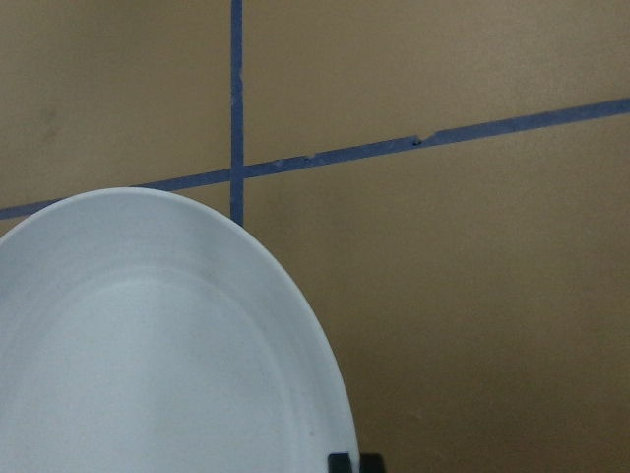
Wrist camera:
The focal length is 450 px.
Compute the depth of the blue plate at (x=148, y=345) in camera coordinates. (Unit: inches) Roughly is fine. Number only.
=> 8
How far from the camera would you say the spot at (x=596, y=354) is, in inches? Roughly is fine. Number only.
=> 9
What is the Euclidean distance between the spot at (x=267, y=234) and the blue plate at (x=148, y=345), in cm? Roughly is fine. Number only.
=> 12
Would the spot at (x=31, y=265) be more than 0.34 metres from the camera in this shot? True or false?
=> False
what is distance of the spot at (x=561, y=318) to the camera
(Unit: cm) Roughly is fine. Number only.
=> 25
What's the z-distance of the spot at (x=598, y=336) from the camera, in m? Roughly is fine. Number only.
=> 0.24
